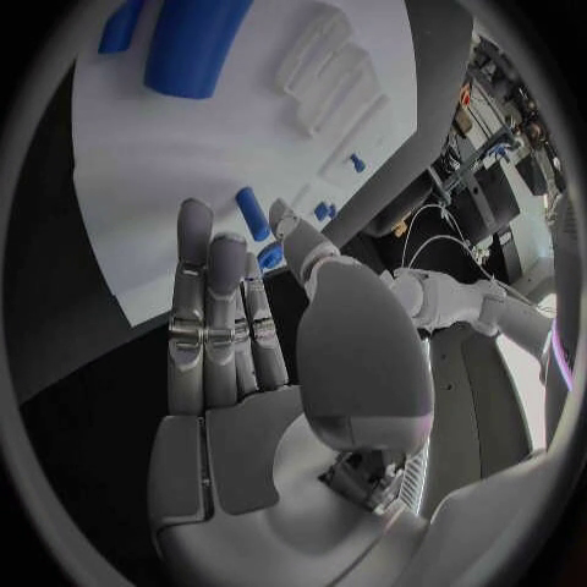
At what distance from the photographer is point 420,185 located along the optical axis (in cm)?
93.3

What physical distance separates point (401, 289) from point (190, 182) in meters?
0.339

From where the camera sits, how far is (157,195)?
86 millimetres

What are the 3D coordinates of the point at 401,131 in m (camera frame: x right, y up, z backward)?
(0.180, 0.205, -0.175)

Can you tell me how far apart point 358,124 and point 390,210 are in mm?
1373

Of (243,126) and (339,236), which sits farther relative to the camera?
(339,236)

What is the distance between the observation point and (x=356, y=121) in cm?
13.1

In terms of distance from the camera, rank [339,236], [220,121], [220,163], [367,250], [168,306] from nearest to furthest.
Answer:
[220,121] < [220,163] < [168,306] < [339,236] < [367,250]

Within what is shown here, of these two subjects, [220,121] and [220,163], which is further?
[220,163]

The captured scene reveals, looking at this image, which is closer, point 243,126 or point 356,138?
point 243,126

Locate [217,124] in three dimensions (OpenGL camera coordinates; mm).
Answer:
(-46, 87, -79)

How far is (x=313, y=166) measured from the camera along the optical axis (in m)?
0.170

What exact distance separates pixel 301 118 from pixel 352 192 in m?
0.220

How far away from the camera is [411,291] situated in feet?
0.839

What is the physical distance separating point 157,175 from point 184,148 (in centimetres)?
2.3

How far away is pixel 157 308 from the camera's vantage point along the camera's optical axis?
194 mm

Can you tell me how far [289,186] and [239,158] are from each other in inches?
3.11

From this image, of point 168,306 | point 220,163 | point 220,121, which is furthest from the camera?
point 168,306

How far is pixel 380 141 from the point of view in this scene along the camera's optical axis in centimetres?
17.5

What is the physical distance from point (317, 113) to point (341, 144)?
0.062 metres

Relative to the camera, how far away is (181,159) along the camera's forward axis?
3.24 inches

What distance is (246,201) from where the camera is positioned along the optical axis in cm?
13.3

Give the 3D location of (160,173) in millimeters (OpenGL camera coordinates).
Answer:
(-85, 64, -78)
